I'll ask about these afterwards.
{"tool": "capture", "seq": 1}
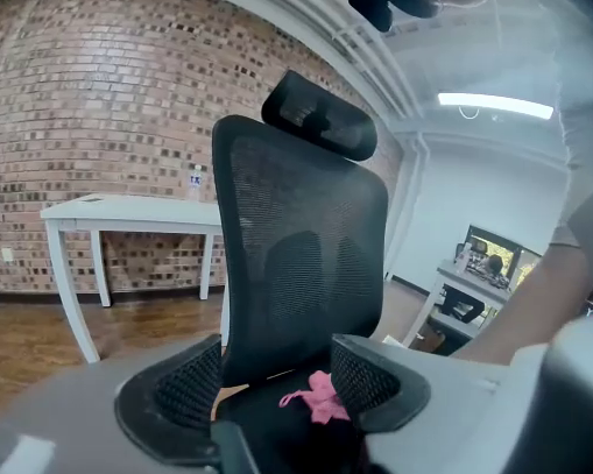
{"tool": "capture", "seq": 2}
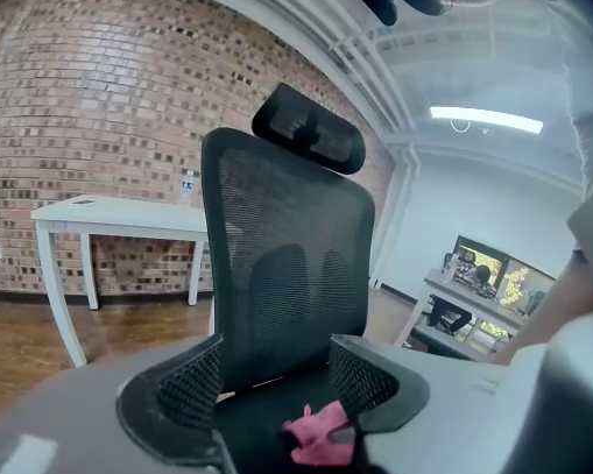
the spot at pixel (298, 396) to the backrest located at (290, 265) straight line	12.3 inches
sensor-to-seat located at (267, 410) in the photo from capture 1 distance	9.6 inches
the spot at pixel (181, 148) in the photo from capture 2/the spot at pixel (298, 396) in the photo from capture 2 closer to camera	The spot at pixel (298, 396) in the photo from capture 2
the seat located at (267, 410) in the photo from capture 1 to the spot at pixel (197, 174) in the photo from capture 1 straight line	41.2 inches
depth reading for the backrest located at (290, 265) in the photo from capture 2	13.5 inches
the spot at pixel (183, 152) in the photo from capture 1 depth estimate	35.4 inches
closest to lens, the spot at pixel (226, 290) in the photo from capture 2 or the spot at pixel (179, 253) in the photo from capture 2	The spot at pixel (226, 290) in the photo from capture 2
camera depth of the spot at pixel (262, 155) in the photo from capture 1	12.3 inches
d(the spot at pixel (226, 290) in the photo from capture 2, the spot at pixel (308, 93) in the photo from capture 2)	71.6 inches
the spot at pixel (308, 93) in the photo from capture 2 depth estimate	54.8 inches
